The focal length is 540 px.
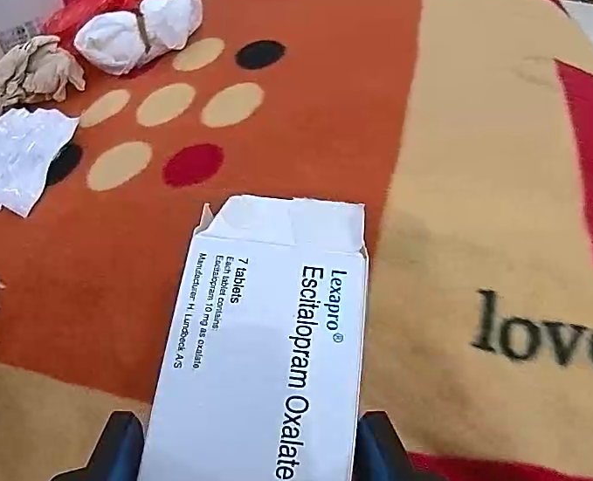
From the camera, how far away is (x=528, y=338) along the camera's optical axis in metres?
0.167

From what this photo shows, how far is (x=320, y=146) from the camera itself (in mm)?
244

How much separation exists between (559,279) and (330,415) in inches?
4.70

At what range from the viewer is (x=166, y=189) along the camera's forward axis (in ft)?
0.778

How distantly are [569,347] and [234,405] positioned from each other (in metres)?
0.120

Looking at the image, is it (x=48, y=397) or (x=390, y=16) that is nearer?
(x=48, y=397)

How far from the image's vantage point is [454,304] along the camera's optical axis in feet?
0.589

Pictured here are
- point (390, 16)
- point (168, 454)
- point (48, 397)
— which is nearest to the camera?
point (168, 454)

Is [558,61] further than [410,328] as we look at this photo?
Yes

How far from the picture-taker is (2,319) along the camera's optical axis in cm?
20.3

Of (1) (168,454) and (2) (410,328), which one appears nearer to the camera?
(1) (168,454)

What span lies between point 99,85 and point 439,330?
0.864 feet

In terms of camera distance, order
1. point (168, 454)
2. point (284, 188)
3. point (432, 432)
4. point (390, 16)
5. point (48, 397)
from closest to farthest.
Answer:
point (168, 454)
point (432, 432)
point (48, 397)
point (284, 188)
point (390, 16)

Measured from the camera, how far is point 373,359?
170 millimetres

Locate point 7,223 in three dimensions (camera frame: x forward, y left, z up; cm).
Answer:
(24.3, 14.4, 1.1)

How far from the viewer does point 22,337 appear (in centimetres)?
19.5

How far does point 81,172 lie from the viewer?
0.847ft

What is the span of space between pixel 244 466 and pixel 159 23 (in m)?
0.286

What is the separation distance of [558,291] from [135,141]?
0.689ft

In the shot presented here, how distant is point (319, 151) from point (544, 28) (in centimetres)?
19.1

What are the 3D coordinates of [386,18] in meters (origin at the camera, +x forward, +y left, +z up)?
(0.326, -0.060, 0.144)

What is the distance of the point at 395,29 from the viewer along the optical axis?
12.37 inches

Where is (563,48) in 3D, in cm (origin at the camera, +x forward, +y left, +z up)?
(28.7, -16.5, 12.0)
